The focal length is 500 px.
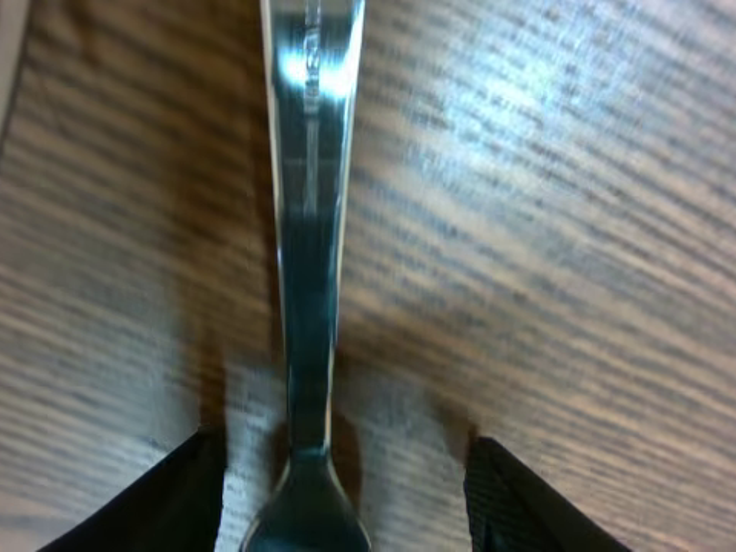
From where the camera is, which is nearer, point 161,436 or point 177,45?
point 177,45

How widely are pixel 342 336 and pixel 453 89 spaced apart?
4.4 centimetres

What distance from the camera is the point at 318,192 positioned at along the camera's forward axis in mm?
77

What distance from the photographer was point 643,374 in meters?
0.096

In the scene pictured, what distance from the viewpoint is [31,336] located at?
0.272ft

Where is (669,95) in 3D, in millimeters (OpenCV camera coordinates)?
(46, -28, 78)

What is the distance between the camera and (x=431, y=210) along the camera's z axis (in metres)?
0.081

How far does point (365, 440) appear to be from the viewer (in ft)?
0.314

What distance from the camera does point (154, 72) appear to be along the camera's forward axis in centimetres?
7.0

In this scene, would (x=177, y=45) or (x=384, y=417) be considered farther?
(x=384, y=417)

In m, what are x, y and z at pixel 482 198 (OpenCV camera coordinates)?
(0.018, -0.012, 0.081)

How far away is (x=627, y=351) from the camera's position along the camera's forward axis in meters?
0.093

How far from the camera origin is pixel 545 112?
0.077 m

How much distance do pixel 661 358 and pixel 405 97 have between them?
0.068 metres

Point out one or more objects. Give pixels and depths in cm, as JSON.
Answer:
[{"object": "metal fork", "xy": [312, 230], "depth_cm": 7.8}]

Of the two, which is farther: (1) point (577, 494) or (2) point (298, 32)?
(1) point (577, 494)

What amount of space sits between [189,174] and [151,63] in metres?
0.016

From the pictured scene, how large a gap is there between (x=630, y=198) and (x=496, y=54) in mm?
33
